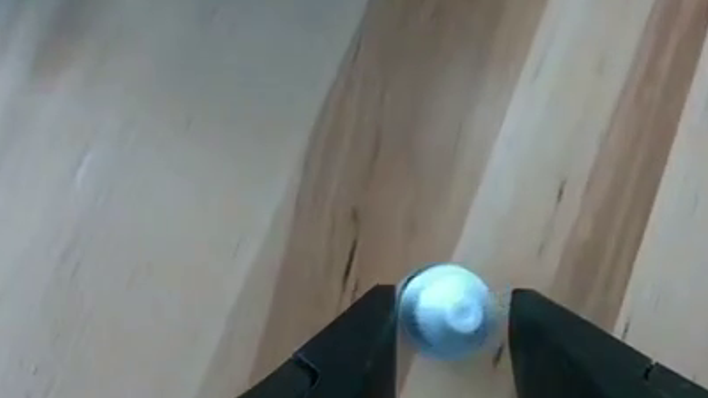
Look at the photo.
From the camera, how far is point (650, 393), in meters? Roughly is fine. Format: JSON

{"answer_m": 0.06}

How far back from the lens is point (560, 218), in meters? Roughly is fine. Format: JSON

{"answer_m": 0.14}

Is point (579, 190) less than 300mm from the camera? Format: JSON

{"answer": true}

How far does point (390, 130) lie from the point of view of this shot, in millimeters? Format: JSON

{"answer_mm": 144}

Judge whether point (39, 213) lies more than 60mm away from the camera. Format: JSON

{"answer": true}

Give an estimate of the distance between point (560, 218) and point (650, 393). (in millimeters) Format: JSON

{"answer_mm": 81}

